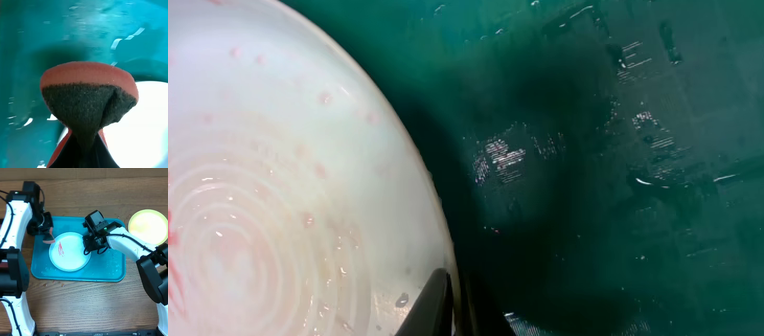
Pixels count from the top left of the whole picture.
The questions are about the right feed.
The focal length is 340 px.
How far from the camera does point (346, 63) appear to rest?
0.352 feet

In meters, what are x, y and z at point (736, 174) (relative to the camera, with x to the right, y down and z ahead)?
(0.068, 0.002, 0.087)

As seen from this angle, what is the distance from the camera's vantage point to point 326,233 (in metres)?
0.115

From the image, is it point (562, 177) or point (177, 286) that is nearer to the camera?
point (562, 177)

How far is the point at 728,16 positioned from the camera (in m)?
0.083

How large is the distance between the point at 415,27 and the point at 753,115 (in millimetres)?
92

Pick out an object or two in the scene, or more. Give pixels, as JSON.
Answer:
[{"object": "tray", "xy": [710, 62]}]

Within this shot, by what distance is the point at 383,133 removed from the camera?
10.7cm

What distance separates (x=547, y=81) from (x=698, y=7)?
39mm

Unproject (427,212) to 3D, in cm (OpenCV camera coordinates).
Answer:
(-1.2, 1.4, 10.5)

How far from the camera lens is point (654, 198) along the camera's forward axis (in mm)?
92

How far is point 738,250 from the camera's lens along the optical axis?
8.9 cm

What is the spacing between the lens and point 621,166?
0.304ft

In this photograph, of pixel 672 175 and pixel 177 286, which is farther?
pixel 177 286

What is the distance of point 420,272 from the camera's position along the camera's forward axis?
10.6 cm

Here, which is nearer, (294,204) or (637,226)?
(637,226)

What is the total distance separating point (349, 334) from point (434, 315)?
6.5cm
